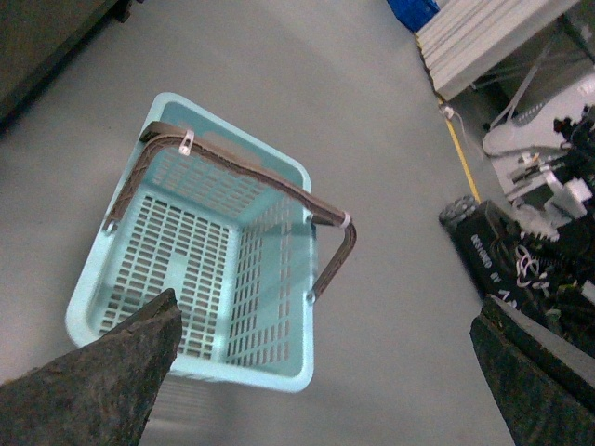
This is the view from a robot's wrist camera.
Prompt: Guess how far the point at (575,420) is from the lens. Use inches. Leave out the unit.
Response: 2.8

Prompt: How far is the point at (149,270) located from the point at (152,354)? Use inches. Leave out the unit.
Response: 22.4

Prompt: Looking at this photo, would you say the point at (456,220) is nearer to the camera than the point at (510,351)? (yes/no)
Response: No.

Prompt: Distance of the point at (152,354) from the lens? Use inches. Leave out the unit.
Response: 3.3

